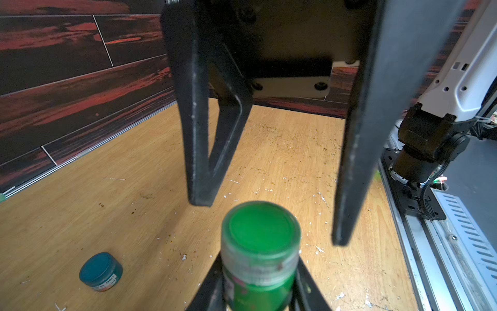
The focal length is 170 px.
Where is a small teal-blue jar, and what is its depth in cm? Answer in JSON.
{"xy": [101, 271], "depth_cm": 20.9}
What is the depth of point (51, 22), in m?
0.353
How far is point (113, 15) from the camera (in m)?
0.451
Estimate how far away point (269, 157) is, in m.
0.440
